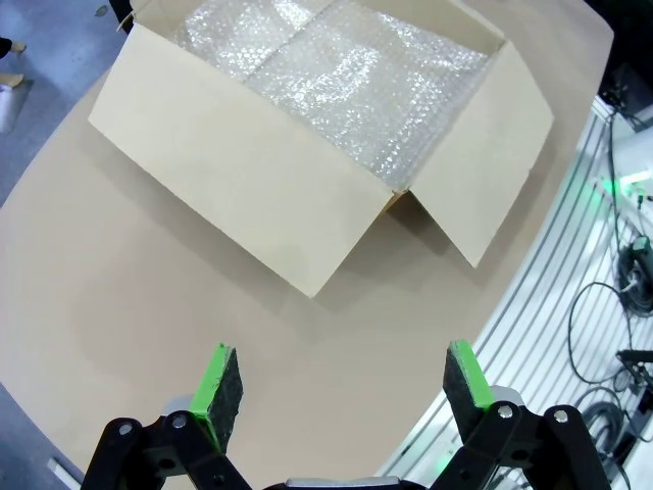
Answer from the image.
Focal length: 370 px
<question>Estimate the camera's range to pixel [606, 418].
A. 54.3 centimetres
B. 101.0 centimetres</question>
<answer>A</answer>
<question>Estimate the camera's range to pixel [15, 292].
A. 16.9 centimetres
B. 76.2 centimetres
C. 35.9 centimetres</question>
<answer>C</answer>
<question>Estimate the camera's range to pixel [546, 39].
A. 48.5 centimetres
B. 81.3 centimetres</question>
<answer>A</answer>
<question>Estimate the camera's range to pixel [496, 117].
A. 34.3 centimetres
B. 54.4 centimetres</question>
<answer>A</answer>
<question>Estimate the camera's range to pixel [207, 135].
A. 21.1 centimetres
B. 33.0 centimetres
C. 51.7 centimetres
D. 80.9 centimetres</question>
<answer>B</answer>
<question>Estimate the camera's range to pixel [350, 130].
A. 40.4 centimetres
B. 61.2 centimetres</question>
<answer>A</answer>
